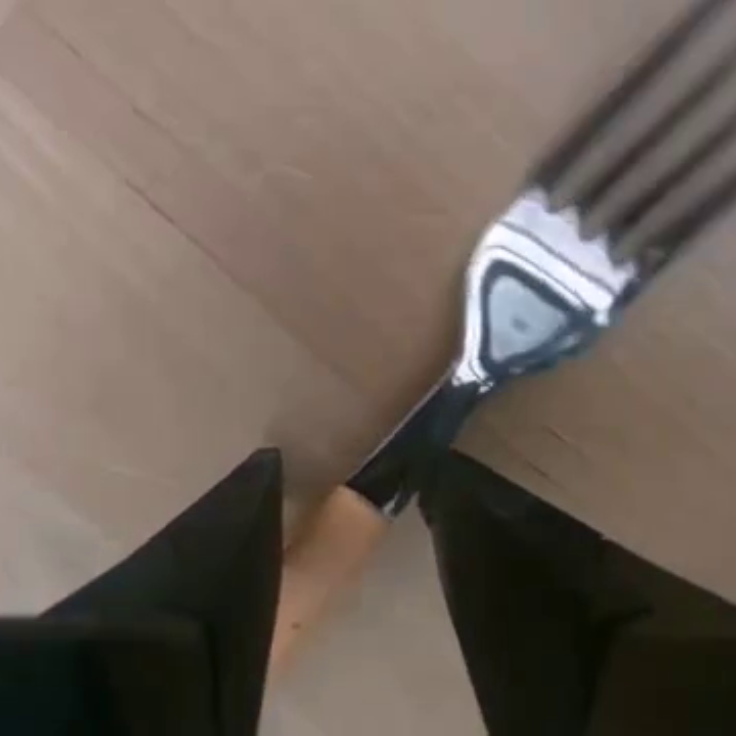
1. On which side, left or right, of the fingers is the fork @ (532,307)? Reply in plain English.
For the fork @ (532,307), it's right.
2. End effector frame, image vertical: up or down toward the fork @ (532,307)? Reply in plain English.
Up, toward the fork @ (532,307).
